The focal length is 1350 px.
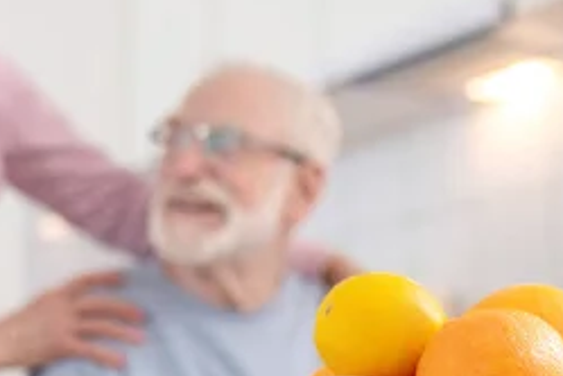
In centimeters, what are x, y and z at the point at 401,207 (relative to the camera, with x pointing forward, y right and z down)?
(279, 25, 4)

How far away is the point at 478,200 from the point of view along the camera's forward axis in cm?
262

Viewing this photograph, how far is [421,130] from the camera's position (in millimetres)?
2758

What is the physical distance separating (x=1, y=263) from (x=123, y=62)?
603 mm

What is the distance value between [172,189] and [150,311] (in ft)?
0.46

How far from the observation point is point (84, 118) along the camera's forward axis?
3.42 metres

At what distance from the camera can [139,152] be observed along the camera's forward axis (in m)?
3.27

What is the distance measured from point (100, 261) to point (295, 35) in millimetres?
1016

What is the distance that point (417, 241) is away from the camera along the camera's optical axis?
274 centimetres

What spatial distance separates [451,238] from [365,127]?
30cm

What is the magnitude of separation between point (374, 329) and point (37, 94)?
1111 mm

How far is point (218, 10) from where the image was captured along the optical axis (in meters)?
2.93

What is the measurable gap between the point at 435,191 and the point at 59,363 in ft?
4.65

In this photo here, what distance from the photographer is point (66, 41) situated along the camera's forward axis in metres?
3.44

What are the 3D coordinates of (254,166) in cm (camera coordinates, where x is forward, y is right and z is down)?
(151, -3, -2)

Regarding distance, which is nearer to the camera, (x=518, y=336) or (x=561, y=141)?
(x=518, y=336)

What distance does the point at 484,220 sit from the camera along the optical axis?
2.61m

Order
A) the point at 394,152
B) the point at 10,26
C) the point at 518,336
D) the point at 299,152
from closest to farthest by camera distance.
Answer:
1. the point at 518,336
2. the point at 299,152
3. the point at 394,152
4. the point at 10,26

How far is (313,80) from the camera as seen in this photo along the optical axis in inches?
96.5

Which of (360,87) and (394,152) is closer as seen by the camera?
(360,87)

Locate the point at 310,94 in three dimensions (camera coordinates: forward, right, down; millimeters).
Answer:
(1570, 34, -108)

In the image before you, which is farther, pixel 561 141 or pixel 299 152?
pixel 561 141

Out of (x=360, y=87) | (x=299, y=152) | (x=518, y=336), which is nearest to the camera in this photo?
(x=518, y=336)
